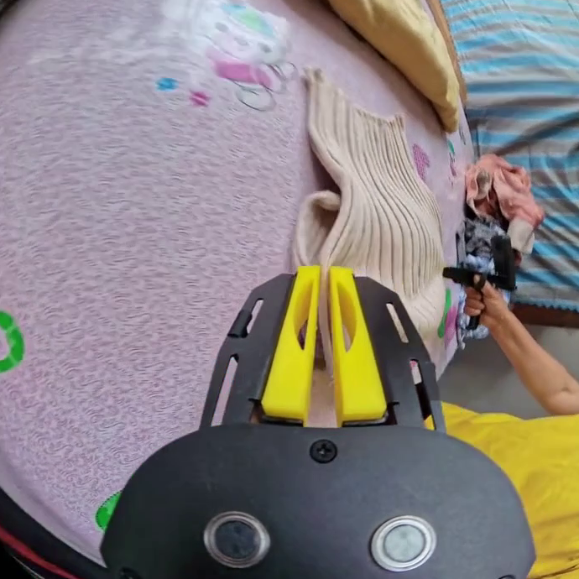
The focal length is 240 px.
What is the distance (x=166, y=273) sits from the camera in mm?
161

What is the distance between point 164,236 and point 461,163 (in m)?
0.984

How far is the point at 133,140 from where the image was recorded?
129 mm

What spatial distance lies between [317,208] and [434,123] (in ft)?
1.847

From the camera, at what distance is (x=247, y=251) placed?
200 mm

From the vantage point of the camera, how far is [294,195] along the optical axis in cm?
22.2

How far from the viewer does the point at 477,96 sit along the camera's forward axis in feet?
2.092

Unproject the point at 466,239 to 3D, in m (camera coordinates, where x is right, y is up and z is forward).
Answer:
(0.606, 0.165, 0.653)

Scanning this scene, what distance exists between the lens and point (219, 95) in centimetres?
15.8

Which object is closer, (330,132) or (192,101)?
(192,101)

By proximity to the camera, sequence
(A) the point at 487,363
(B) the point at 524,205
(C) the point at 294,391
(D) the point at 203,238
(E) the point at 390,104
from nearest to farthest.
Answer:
(C) the point at 294,391, (D) the point at 203,238, (E) the point at 390,104, (B) the point at 524,205, (A) the point at 487,363

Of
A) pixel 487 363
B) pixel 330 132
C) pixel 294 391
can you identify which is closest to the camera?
pixel 294 391

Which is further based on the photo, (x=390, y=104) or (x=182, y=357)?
(x=390, y=104)

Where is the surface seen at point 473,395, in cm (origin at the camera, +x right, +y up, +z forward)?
(165.3, -102.2, 163.0)

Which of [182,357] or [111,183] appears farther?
[182,357]

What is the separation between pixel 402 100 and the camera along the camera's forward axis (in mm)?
347

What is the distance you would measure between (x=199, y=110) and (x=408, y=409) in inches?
9.04

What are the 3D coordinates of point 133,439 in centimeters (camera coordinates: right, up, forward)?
(-13.2, -12.4, 15.1)

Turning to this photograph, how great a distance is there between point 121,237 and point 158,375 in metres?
0.105

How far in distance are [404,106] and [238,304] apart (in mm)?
494

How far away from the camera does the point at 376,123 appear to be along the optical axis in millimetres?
274

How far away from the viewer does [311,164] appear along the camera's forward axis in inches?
9.02

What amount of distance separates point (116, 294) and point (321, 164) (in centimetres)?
23.3
